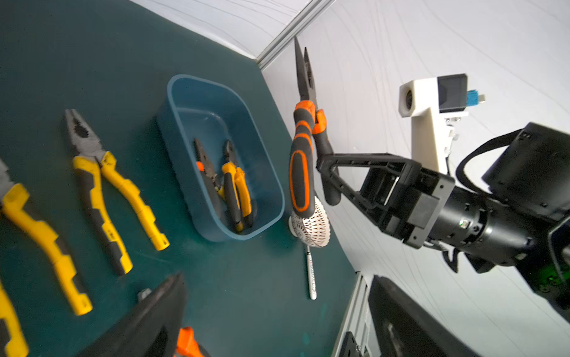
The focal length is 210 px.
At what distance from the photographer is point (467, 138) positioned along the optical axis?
489 mm

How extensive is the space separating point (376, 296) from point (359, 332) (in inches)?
21.97

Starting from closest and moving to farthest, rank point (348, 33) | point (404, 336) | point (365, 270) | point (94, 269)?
1. point (404, 336)
2. point (94, 269)
3. point (348, 33)
4. point (365, 270)

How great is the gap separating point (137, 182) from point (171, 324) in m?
0.226

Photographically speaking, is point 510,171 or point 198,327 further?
point 198,327

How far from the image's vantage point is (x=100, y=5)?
30.1 centimetres

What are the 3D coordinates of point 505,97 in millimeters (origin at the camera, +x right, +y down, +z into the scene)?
(469, -161, 449)

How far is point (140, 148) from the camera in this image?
0.272 metres

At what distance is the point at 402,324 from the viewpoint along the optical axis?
3.04 inches

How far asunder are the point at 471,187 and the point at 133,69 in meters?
0.471

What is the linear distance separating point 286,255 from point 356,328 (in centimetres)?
28.3

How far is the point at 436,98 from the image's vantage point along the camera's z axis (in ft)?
0.615

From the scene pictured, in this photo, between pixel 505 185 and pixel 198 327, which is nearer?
pixel 505 185

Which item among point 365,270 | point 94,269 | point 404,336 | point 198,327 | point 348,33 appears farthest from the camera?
point 365,270

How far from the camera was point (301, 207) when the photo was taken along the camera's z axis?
158mm

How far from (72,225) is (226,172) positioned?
192 millimetres

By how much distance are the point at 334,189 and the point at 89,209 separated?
24.7cm

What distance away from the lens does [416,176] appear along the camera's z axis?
7.51 inches

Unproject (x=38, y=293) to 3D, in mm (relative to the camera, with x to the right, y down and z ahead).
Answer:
(-203, 88, 166)

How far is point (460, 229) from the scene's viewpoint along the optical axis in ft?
0.635

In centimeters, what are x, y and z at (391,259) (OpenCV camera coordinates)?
(30.9, 22.2, 62.2)

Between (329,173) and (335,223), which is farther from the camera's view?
(335,223)

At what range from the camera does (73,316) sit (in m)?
0.177
